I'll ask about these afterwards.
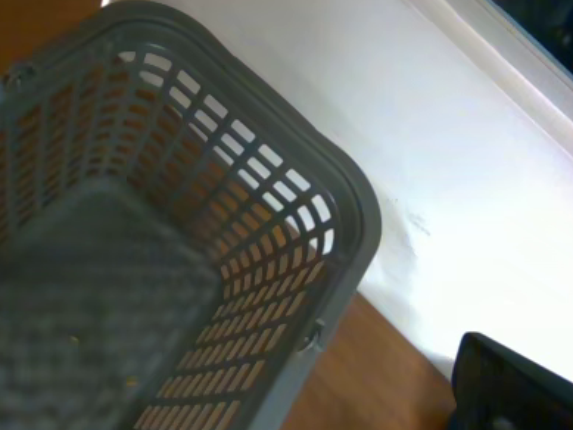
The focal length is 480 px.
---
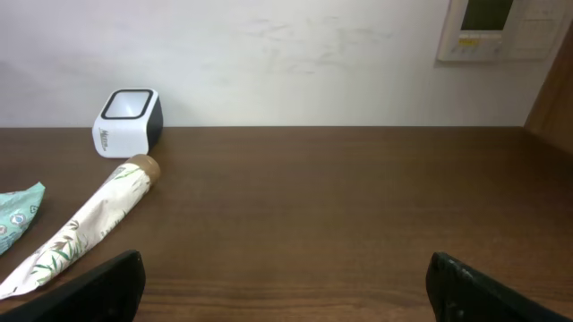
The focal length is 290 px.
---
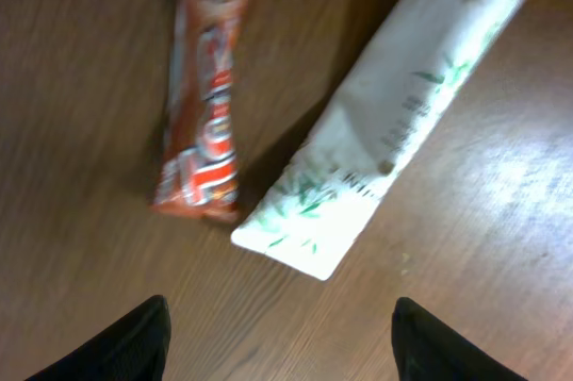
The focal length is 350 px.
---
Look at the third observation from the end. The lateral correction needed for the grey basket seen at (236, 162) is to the right.
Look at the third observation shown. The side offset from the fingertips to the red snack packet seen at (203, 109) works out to 4cm to the left.
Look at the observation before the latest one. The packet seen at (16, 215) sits 38cm from the gripper's fingertips.
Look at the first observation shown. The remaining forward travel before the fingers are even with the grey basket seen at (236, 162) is 38cm.
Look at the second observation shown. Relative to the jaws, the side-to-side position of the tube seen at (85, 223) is 22cm to the left.
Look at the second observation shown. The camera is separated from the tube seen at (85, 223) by 31cm.
